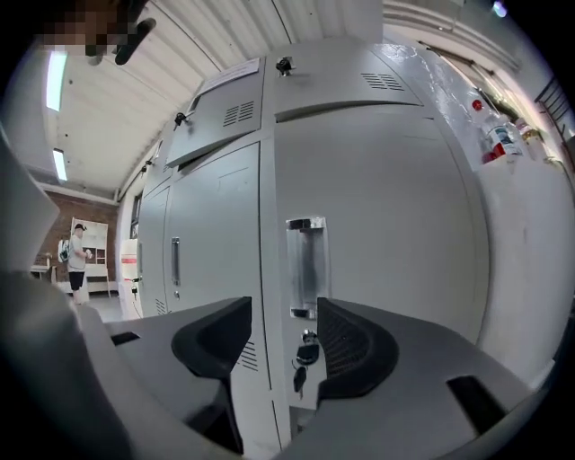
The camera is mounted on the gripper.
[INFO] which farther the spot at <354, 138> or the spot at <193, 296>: spot at <193, 296>
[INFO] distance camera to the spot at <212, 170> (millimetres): 229
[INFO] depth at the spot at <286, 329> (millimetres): 133
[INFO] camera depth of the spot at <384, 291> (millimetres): 109
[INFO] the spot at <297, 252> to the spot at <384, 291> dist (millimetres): 97
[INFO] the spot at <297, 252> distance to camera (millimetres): 139
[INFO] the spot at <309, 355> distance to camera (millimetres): 115
